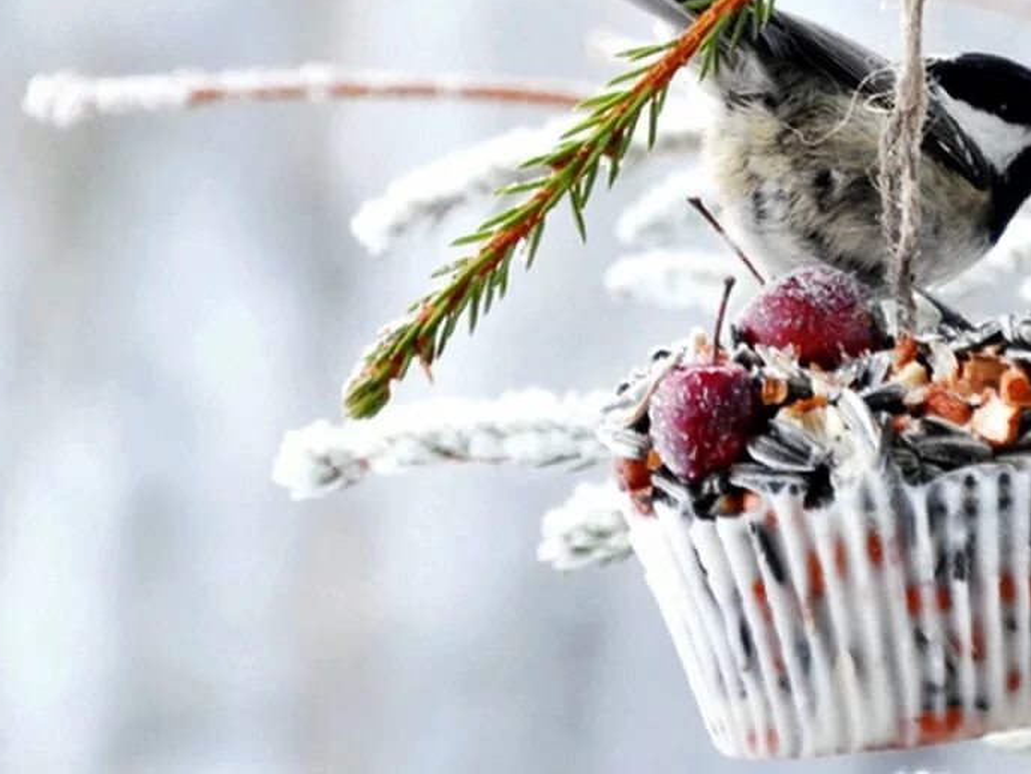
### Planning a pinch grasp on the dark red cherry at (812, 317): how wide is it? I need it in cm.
1.7 cm

